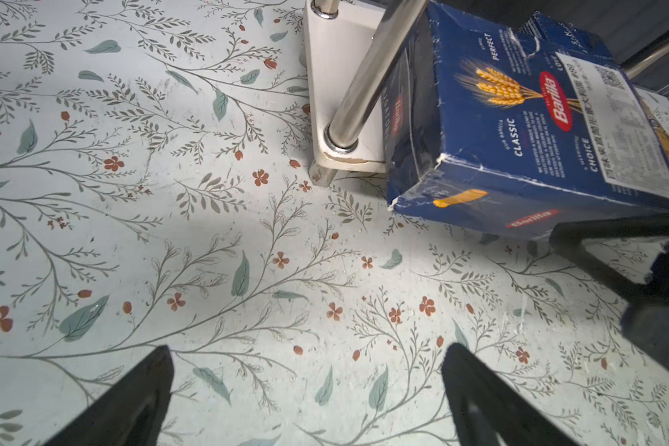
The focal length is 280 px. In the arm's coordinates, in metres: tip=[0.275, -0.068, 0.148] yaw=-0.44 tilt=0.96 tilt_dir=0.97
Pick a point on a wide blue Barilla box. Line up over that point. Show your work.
Wide blue Barilla box: pixel (511, 135)
Spot straight below the gripper: (265, 359)
Gap right in the image: about 0.137 m
Gap up in the image: about 0.119 m
Image right, in the arm's axes = (cos(yaw), sin(yaw)) = (cos(-0.44), sin(-0.44)) = (0.905, -0.426)
Image up, in the arm's axes = (-sin(yaw), cos(yaw)) = (0.426, 0.905)
Move = gap right * image right + gap up * image up = 0.137 * (0.905, -0.426) + 0.119 * (0.426, 0.905) = (0.175, 0.049) m
New position = tip + move = (0.275, -0.068) + (0.175, 0.049) = (0.450, -0.019) m
Distance to move = sqrt(0.175^2 + 0.049^2) = 0.182 m
Already lined up (within 0.02 m)? 0.182 >= 0.02, so no
